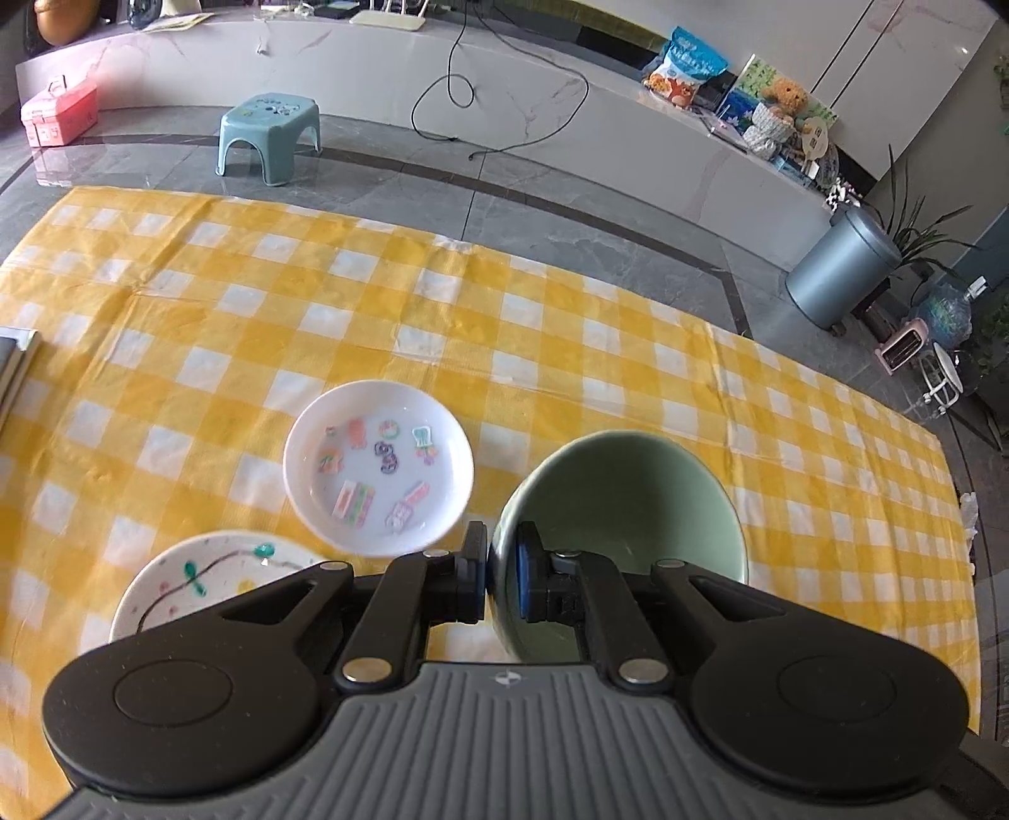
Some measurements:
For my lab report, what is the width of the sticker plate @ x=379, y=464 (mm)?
99 millimetres
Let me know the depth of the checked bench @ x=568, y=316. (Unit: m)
0.341 metres
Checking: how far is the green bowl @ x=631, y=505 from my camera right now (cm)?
17.7 centimetres
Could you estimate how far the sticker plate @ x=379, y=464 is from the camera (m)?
0.241 metres
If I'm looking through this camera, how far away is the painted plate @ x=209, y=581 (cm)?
18.0 centimetres
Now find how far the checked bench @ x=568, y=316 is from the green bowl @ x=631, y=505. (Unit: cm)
19.8 centimetres
